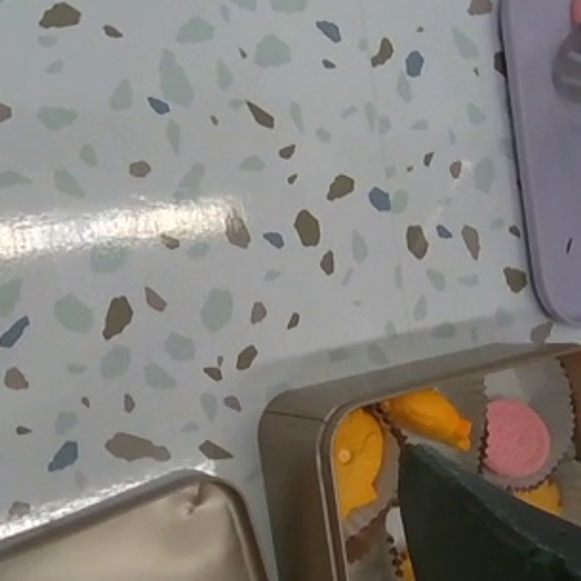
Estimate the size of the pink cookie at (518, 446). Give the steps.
True span ≈ 4.1 cm
Edges: (518, 402), (518, 477)
Span in the image = 477 − 402 = 75 px
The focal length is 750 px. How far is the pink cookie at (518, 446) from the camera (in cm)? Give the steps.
Distance = focal length × true span ÷ span in the image = 750 × 4.1 ÷ 75 = 41.0 cm
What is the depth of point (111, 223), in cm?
33.2
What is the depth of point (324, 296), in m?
0.382
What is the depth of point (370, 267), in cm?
39.5
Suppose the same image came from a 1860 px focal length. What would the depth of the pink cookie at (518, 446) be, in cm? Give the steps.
Distance = focal length × true span ÷ span in the image = 1860 × 4.1 ÷ 75 = 101.7 cm
